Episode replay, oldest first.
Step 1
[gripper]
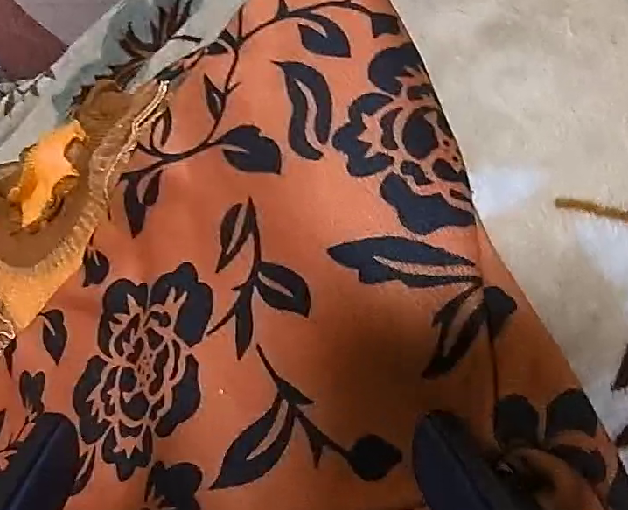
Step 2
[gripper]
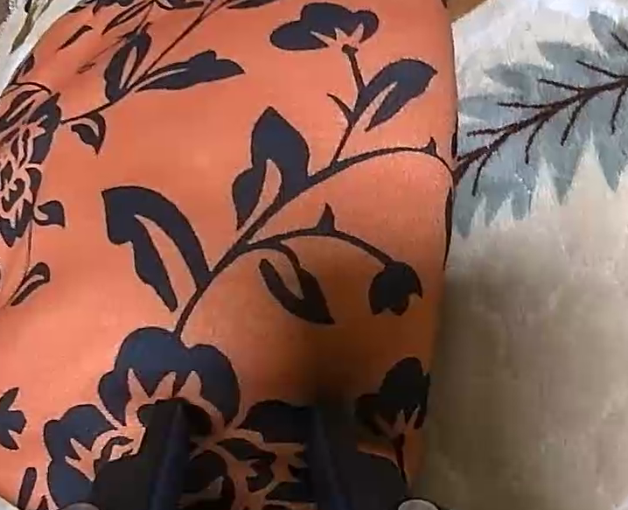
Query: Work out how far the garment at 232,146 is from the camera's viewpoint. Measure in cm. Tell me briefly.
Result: Roughly 13.7 cm.
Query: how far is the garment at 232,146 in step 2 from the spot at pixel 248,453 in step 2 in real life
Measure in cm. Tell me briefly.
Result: ~7.6 cm
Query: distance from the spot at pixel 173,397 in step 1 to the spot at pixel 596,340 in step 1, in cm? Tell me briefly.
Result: It comes to 12.1 cm.
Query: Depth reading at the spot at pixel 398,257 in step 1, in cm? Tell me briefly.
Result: Maybe 13.2 cm.
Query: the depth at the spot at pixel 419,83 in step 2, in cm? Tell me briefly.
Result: It's about 14.0 cm away.
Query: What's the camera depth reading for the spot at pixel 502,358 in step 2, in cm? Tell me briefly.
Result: 13.1 cm or so.
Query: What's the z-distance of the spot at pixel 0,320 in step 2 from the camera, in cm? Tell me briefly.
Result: About 15.3 cm.
